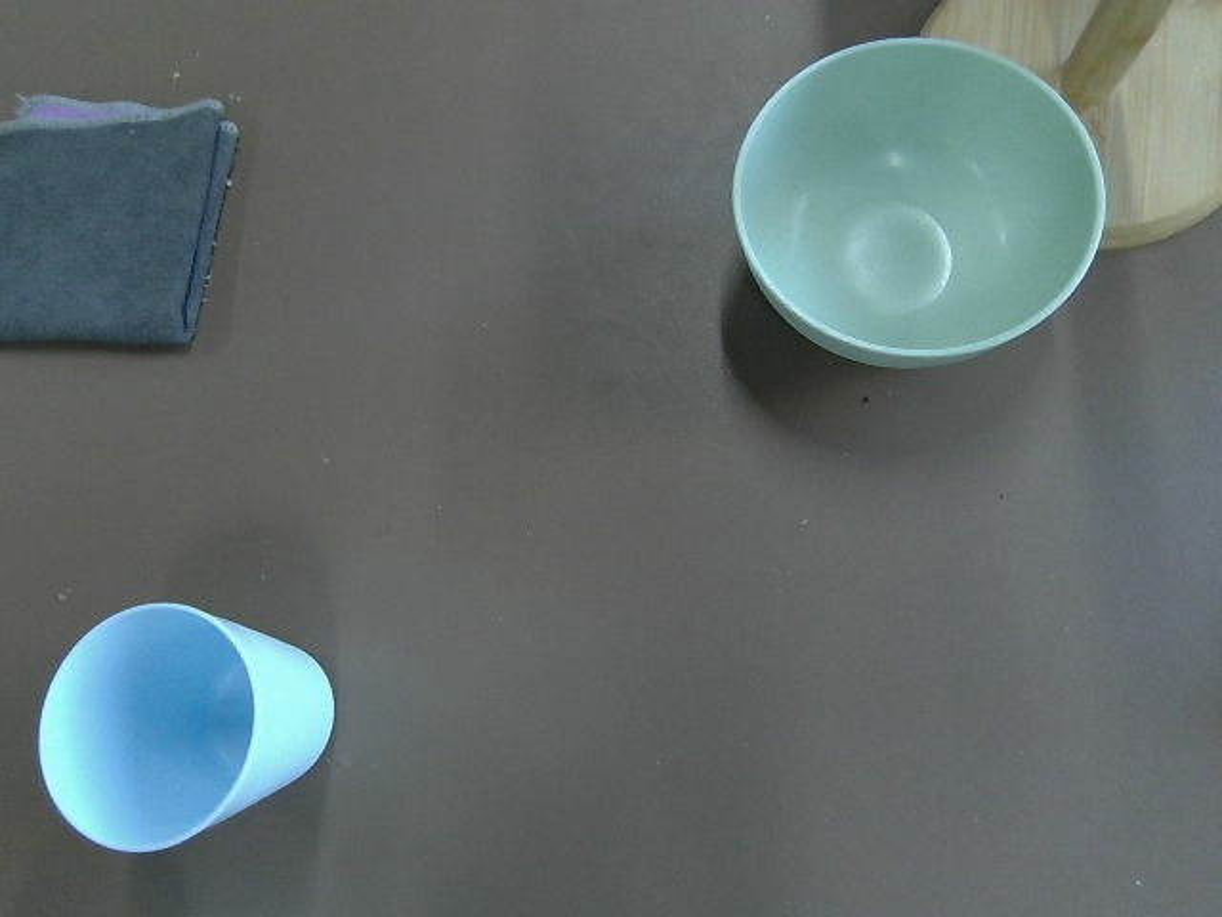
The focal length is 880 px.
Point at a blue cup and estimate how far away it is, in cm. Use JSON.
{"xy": [180, 715], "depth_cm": 35.0}
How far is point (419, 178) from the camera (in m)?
0.421
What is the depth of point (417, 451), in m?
0.385
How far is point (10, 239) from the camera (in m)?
0.426
